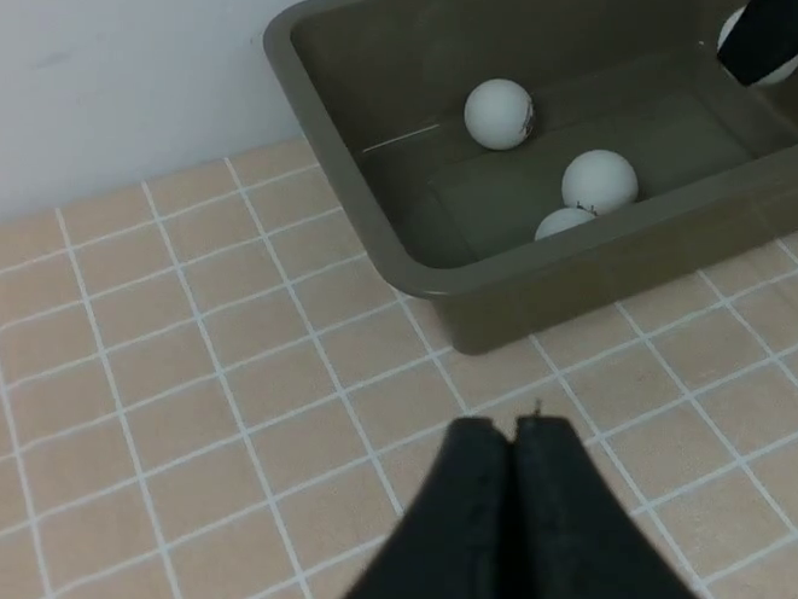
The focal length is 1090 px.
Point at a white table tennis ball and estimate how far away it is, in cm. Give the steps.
Location: (496, 114)
Edge pixels: (498, 79), (498, 150)
Size in pixels = 150 - 79 = 71 px
Physical size ≈ 4.0 cm
Depth = focal length * physical size / size in pixels = 1090 * 4.0 / 71 = 61.4 cm
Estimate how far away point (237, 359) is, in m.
0.535
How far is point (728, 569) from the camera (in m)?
0.448
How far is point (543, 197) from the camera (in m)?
0.601
